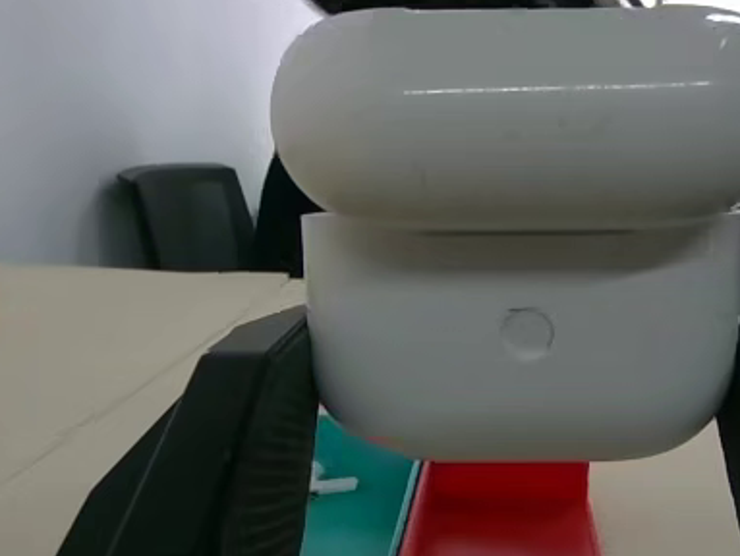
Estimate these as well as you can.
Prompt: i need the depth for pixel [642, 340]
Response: ~80 millimetres.

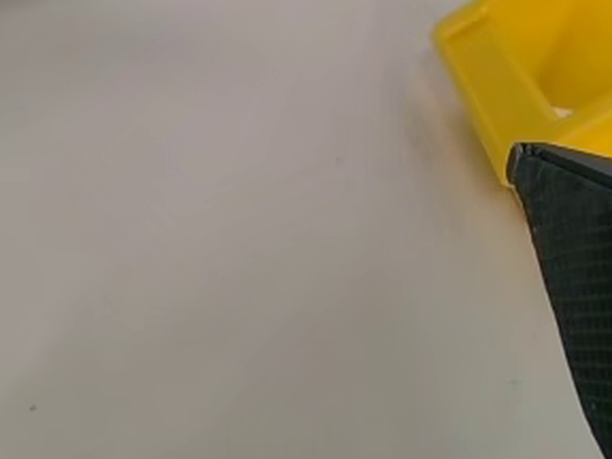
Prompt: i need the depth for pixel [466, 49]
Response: ~372 millimetres.

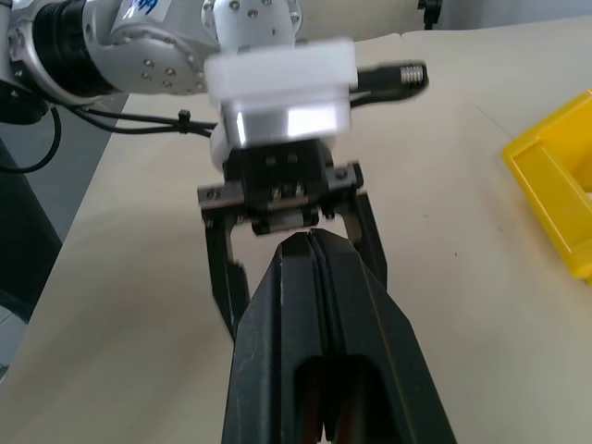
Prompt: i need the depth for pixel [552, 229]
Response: ~228 millimetres.

